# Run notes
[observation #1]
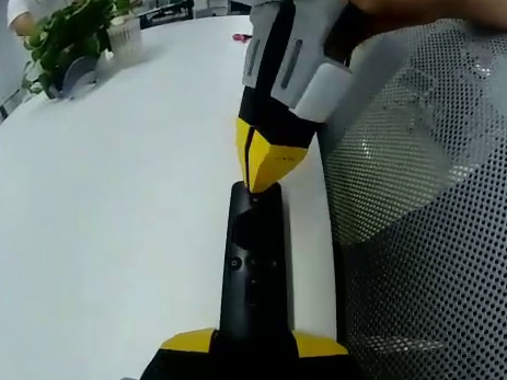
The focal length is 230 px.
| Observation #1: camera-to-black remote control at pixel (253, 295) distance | 0.12 metres |
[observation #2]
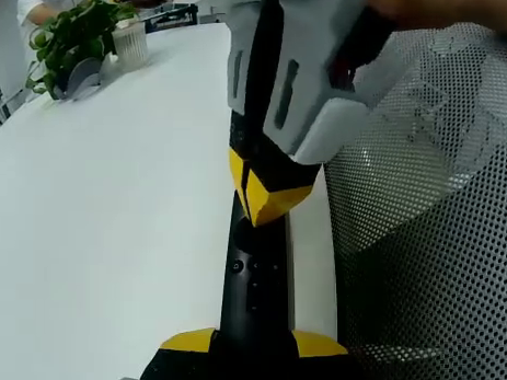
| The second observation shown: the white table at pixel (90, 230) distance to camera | 0.16 metres |
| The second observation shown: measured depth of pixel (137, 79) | 0.42 metres |
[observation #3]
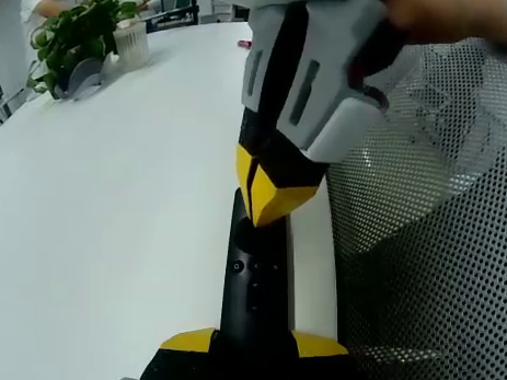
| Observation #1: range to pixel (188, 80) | 0.35 metres |
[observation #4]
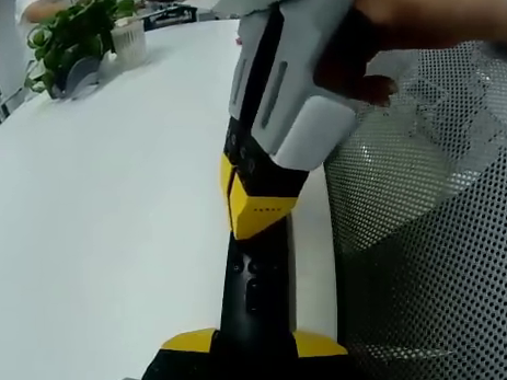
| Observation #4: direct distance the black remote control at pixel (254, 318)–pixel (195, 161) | 0.16 metres |
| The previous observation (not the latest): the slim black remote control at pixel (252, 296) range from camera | 0.12 metres |
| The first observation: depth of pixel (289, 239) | 0.16 metres |
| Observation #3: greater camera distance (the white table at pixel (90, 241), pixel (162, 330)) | the white table at pixel (90, 241) |
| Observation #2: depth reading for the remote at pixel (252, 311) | 0.11 metres |
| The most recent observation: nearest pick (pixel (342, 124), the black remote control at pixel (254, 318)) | pixel (342, 124) |
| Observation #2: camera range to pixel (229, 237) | 0.15 metres |
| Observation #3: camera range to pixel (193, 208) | 0.18 metres |
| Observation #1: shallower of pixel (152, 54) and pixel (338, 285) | pixel (338, 285) |
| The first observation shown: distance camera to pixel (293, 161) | 0.13 metres |
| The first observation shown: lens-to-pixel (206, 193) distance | 0.19 metres |
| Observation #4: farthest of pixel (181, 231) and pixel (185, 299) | pixel (181, 231) |
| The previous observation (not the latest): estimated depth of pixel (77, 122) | 0.31 metres |
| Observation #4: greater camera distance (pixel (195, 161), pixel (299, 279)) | pixel (195, 161) |
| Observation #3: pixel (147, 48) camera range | 0.48 metres |
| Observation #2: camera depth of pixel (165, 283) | 0.14 metres |
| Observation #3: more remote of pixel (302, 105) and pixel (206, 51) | pixel (206, 51) |
